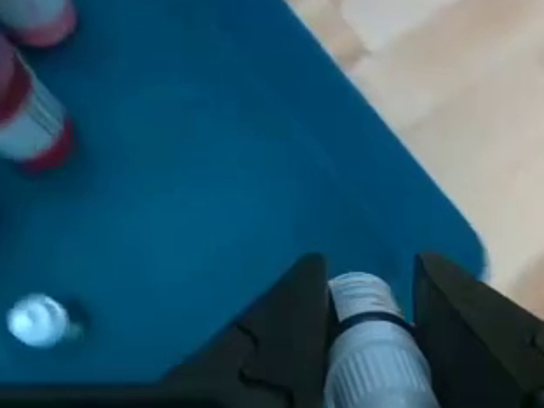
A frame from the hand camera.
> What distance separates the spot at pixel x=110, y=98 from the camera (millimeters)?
280mm
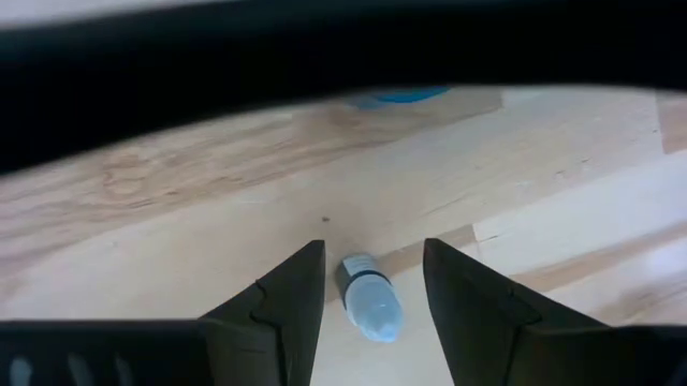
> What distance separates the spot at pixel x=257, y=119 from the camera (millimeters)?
132mm
